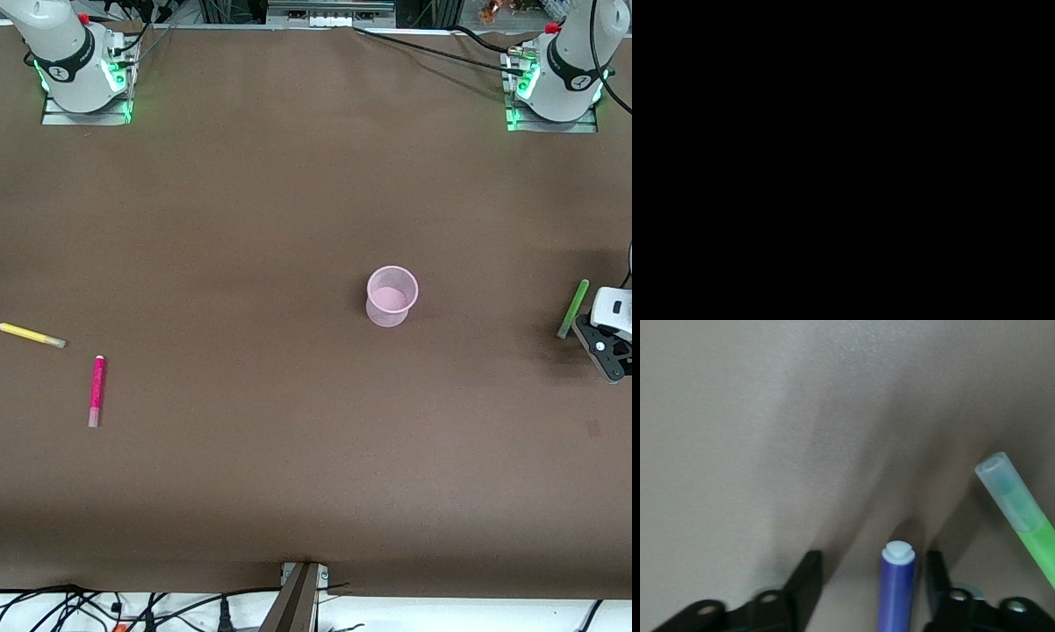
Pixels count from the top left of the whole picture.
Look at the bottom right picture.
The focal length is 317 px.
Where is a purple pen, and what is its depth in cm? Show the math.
Position in the image: (899, 595)
Opposite edges: (879, 589), (913, 591)
Size in pixels = √((913 − 879)² + (591 − 589)²) = 34 px
True size ≈ 1.5 cm
Depth = focal length × true size / size in pixels = 317 × 1.5 / 34 = 14.0 cm
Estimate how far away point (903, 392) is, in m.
0.14
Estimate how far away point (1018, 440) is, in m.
0.14
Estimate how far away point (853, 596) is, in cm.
15.3
